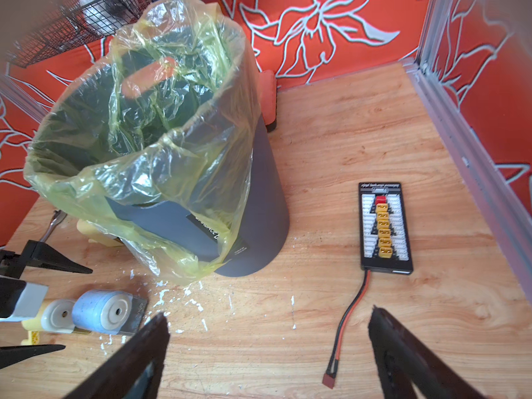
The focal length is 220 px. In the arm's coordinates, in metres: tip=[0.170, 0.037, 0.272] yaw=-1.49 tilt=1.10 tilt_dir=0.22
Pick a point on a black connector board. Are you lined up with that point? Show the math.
Black connector board: at (384, 227)
Where the gripper would land if lowered vertically: (322, 352)
Offset right in the image: about 0.117 m
Offset up in the image: about 0.149 m
Image right, in the arm's axes = (cos(yaw), sin(yaw)) = (cos(-1.49), sin(-1.49)) = (0.081, -0.997)
Image up, in the arm's axes = (-sin(yaw), cos(yaw)) = (0.997, 0.081)
Move = offset right * image right + offset up * image up = 0.117 * (0.081, -0.997) + 0.149 * (0.997, 0.081) = (0.158, -0.105) m
Target = tip + move = (0.170, 0.037) + (0.158, -0.105) = (0.328, -0.068) m
Length of the move = sqrt(0.158^2 + (-0.105)^2) = 0.190 m
Lined up (within 0.02 m)? 0.190 >= 0.02, so no
